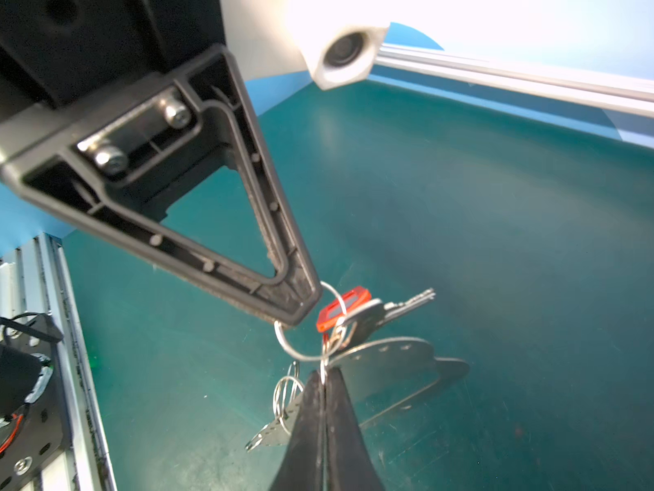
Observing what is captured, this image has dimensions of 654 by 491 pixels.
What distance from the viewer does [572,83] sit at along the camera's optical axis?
370 mm

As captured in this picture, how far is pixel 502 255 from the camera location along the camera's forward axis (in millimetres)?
335

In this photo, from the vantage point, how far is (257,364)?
1.018 ft

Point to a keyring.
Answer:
(323,364)

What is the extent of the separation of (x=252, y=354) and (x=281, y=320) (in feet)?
0.829

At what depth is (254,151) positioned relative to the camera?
89mm

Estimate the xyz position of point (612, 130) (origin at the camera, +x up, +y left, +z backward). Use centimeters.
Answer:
(16.3, -43.1, -41.0)

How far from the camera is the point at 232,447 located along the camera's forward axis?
0.888 feet

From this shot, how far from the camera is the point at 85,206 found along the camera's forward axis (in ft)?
0.247

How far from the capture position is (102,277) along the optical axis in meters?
0.430

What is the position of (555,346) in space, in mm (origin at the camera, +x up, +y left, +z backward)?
(-89, -217, -273)

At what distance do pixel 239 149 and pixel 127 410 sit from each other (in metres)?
0.350

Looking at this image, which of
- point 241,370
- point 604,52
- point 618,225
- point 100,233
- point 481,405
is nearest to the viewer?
point 100,233

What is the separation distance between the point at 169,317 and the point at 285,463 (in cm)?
36.2

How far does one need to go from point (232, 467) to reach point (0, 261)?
580 millimetres

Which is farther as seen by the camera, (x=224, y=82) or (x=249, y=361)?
(x=249, y=361)

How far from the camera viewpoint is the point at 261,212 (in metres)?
0.090

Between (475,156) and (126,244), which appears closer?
(126,244)
